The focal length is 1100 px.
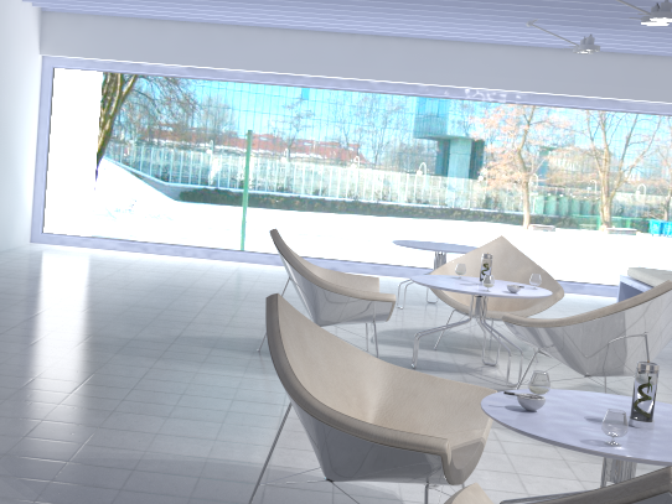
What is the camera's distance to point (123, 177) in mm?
13173

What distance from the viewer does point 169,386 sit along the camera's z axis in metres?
5.50

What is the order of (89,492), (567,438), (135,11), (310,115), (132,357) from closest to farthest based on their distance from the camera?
(567,438), (89,492), (132,357), (135,11), (310,115)

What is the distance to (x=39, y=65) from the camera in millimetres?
11306

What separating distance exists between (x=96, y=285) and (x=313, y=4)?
304 cm

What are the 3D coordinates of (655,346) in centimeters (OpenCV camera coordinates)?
(163, 48, 585)

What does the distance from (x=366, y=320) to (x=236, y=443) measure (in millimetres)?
2033

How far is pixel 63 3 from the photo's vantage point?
10.5 metres

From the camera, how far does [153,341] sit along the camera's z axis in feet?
21.9

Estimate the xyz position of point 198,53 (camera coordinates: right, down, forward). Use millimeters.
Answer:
(-1414, -2049, 11275)

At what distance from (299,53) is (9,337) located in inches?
227

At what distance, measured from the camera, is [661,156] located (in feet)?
43.1

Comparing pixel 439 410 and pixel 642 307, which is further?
pixel 642 307

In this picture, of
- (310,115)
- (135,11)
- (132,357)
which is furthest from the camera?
(310,115)

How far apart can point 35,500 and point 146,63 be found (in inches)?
329

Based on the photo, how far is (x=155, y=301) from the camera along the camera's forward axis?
8.28 meters

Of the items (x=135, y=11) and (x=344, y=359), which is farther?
(x=135, y=11)

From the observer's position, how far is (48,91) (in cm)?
1146

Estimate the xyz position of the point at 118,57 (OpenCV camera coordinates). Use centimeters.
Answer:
(-226, -203, 1128)

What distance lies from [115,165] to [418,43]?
4107 millimetres

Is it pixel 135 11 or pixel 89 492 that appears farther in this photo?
pixel 135 11

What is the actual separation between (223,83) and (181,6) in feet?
9.55

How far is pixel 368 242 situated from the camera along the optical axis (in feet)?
43.4
